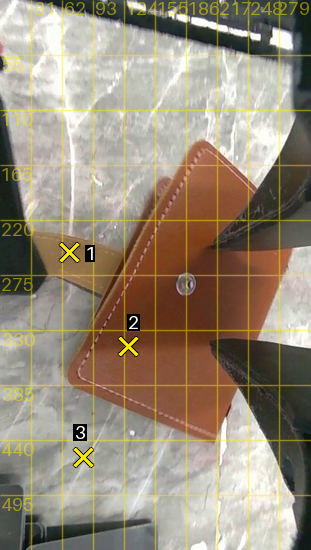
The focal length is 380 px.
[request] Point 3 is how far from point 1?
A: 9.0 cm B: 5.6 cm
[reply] A
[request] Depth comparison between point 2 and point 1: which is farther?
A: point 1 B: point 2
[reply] A
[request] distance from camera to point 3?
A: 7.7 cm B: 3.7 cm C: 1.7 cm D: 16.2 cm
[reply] D
